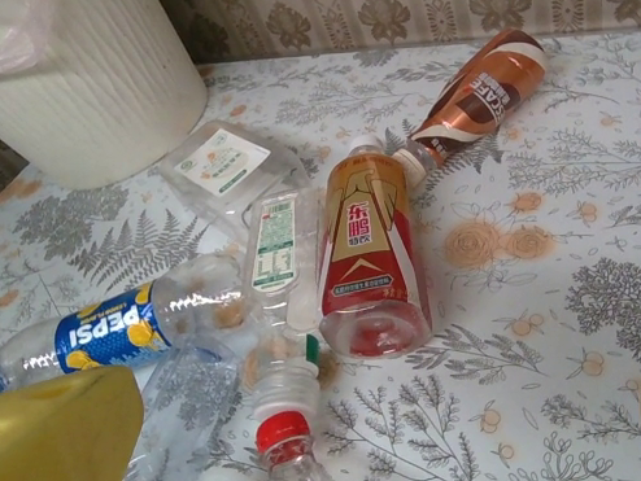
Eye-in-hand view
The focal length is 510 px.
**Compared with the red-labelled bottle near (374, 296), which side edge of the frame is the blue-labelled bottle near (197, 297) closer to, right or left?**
Left

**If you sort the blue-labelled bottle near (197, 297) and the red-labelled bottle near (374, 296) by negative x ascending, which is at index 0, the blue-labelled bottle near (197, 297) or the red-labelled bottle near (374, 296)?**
The red-labelled bottle

